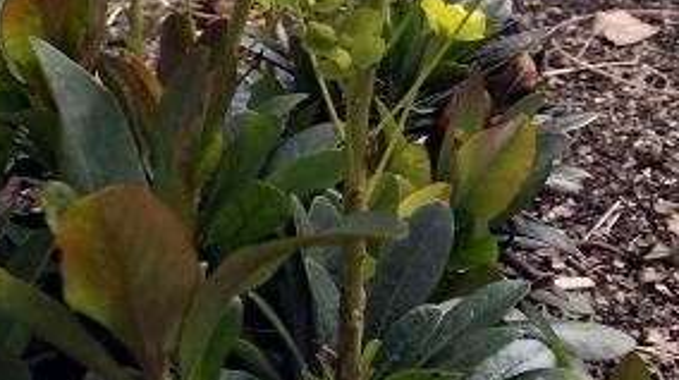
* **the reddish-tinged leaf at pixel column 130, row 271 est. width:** 2 inches
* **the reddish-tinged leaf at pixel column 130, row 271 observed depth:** 35 inches
